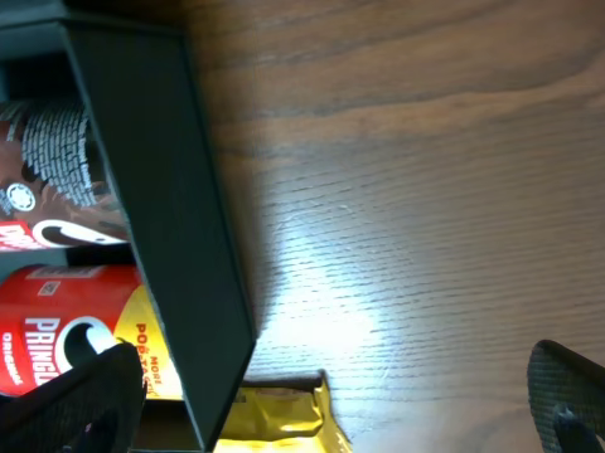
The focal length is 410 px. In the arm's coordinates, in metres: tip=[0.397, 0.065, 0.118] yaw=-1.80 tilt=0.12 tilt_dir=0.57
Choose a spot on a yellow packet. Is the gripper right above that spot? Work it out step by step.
Yellow packet: at (280, 420)
Where the gripper would land: (351, 207)
Gap right in the picture ≈ -0.040 m
Gap up in the picture ≈ -0.134 m
Picture right, in the arm's axes = (cos(yaw), sin(yaw)) = (cos(-1.80), sin(-1.80)) = (-0.227, -0.974)
Picture up, in the arm's axes = (-sin(yaw), cos(yaw)) = (0.974, -0.227)
Move = gap right × picture right + gap up × picture up = -0.040 × (-0.227, -0.974) + (-0.134) × (0.974, -0.227) = (-0.121, 0.069) m
Target = tip + move = (0.397, 0.065) + (-0.121, 0.069) = (0.276, 0.134) m
Length of the move = √((-0.121)² + 0.069²) = 0.139 m
Lined up (within 0.02 m)? 0.139 ≥ 0.02, so no
